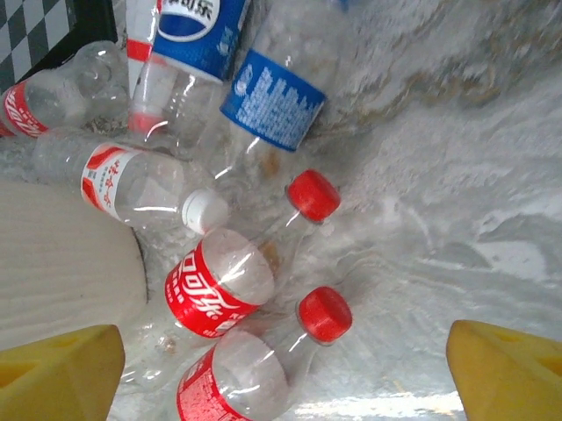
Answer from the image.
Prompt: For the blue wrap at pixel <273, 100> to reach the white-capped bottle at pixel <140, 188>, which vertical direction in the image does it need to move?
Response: down

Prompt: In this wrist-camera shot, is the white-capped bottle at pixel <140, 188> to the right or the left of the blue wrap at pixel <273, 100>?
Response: left

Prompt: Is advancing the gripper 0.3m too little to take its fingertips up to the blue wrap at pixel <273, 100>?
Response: No

